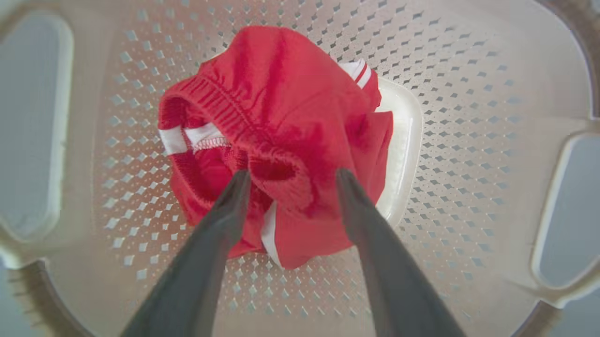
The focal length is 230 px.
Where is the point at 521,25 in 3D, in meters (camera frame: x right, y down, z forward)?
(0.130, -0.081, 0.127)

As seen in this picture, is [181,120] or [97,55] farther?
[181,120]

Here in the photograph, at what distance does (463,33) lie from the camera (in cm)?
14.9

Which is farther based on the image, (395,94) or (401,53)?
(395,94)

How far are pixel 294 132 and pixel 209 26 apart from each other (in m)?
0.110

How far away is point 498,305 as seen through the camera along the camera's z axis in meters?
0.158

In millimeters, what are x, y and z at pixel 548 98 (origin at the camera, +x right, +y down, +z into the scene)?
(170, -44, 149)

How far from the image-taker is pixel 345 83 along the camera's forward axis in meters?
0.169

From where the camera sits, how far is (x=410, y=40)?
0.171 m

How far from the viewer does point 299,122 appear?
0.136 m

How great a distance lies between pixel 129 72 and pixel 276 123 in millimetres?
98

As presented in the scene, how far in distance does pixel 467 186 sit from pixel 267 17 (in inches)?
9.01

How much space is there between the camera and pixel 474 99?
0.197 metres

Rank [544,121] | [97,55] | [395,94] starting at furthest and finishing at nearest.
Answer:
[395,94], [544,121], [97,55]

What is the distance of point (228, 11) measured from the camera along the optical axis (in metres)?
0.163

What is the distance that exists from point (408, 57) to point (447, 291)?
0.199m

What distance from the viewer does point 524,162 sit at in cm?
16.9

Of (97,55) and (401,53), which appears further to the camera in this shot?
(401,53)

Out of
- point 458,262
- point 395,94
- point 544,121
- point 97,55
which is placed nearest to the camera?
point 97,55

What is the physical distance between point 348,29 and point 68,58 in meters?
0.171

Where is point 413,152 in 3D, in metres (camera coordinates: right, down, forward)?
(0.134, -0.012, 0.270)

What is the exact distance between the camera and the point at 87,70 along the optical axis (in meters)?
0.118

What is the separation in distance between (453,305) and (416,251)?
65mm
